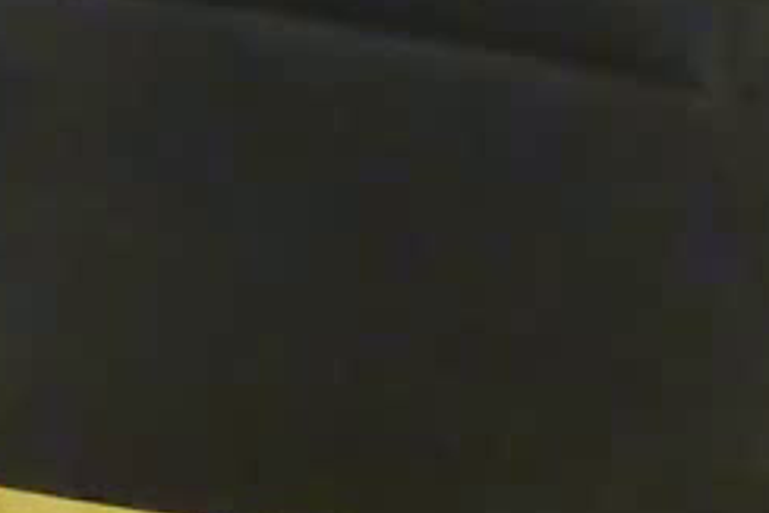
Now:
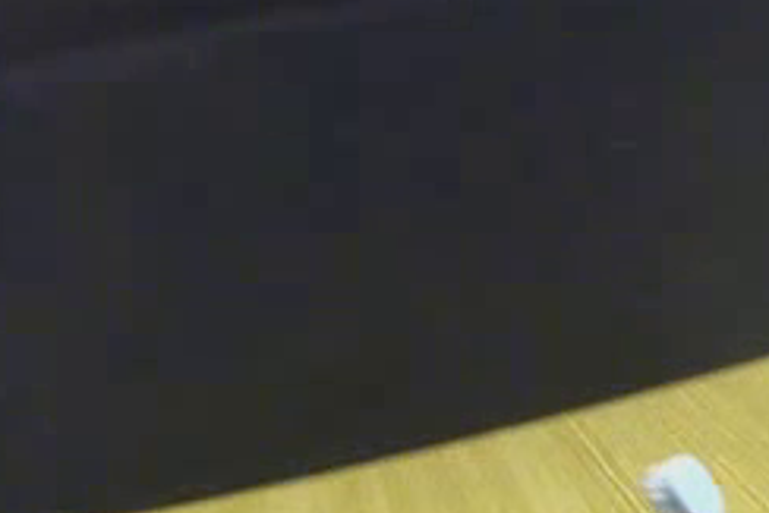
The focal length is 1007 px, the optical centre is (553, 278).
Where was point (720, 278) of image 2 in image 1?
out of view
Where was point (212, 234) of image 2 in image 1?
[376, 240]
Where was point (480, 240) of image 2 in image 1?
[625, 335]
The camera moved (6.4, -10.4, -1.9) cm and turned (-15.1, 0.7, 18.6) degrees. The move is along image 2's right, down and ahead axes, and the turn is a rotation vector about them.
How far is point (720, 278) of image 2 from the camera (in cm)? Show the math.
In image 1: out of view, so can't triangulate
Depth by eye ≈ 65.4 cm
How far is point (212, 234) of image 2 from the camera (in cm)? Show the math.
In image 1: (376, 240)
Lens distortion: too large to triangulate
Depth by eye ≈ 55.6 cm
